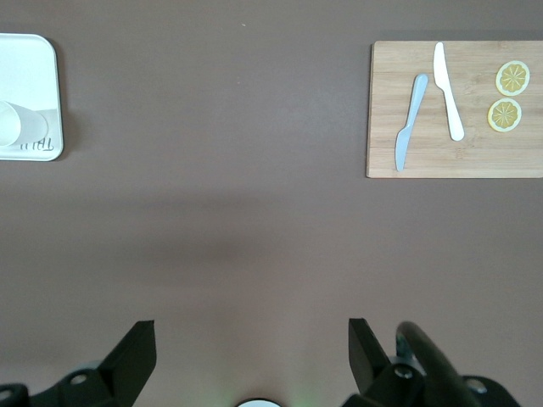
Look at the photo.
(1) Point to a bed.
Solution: Not in this picture
(2) What's the distance between the cup at pixel <11, 125> and the spot at pixel <431, 348>? [centimeters]
Solution: Approximately 65.0 cm
